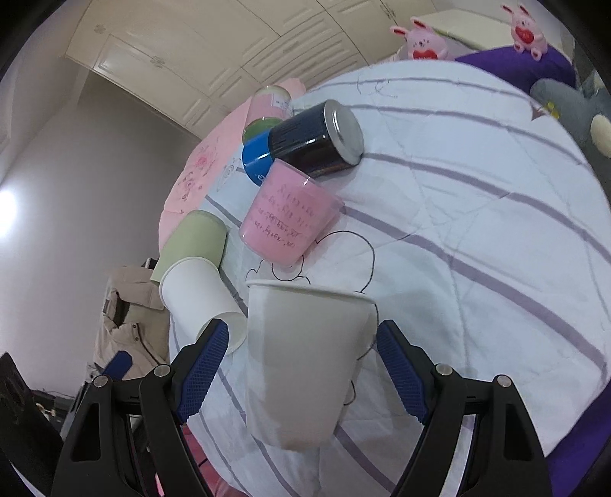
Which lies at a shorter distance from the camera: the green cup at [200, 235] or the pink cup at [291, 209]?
the pink cup

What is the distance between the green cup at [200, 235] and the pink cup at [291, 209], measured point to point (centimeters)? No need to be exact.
roughly 14 cm

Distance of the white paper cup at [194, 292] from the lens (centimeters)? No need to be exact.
roughly 19 cm

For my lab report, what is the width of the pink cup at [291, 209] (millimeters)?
roughly 55 mm

